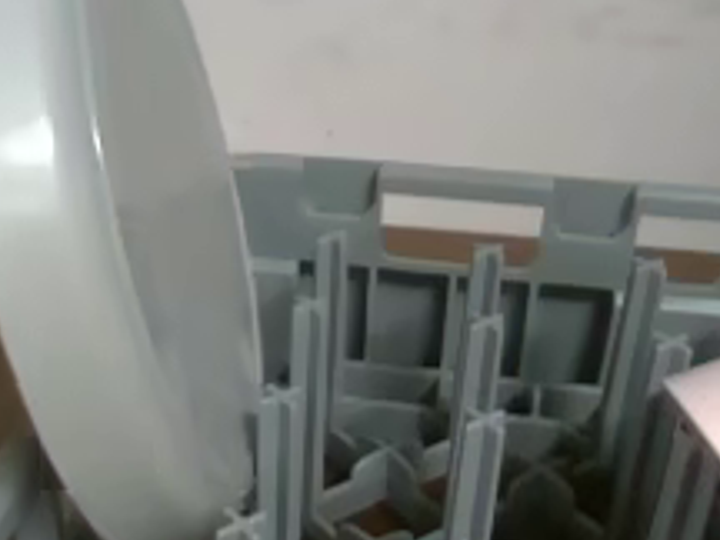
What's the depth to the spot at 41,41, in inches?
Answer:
approx. 7.6 inches
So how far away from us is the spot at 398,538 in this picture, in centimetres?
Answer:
approx. 35.3 centimetres
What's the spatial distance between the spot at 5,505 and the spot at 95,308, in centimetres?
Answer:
approx. 6.5 centimetres
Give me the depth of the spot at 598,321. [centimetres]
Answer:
approx. 44.3 centimetres
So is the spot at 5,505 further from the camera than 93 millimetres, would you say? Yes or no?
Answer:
yes
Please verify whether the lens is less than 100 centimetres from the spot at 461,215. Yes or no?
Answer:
yes
